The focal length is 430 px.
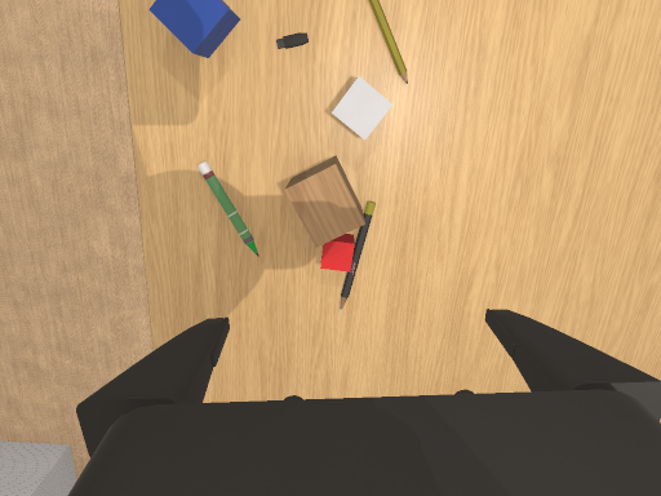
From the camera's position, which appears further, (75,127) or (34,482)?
(34,482)

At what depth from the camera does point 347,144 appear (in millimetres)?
426

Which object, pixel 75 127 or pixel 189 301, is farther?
pixel 75 127

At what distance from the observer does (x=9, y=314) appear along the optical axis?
5.099ft

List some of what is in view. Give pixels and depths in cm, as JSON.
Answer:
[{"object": "pencil", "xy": [358, 252], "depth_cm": 45.4}, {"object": "cube", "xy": [196, 22], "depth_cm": 35.0}, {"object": "block", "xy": [325, 202], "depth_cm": 38.5}, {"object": "pen", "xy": [227, 206], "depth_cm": 43.8}, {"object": "plug", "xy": [292, 40], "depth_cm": 38.8}]

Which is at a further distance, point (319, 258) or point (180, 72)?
point (319, 258)

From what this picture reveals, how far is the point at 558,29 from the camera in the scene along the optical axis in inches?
15.29

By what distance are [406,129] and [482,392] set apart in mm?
329

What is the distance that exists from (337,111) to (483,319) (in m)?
0.29

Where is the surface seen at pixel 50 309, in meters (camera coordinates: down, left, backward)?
(0.222, 1.014, -1.544)

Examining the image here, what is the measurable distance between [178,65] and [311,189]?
0.581 ft

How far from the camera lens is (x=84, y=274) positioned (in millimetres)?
1495

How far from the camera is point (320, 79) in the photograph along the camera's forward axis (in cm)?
40.6

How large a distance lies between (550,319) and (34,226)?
158.3 cm

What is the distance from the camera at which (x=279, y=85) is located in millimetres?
409

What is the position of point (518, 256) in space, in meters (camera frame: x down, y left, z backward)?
(0.009, -0.204, -0.462)

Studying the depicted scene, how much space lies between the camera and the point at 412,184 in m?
0.44

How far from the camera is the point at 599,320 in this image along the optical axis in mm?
486
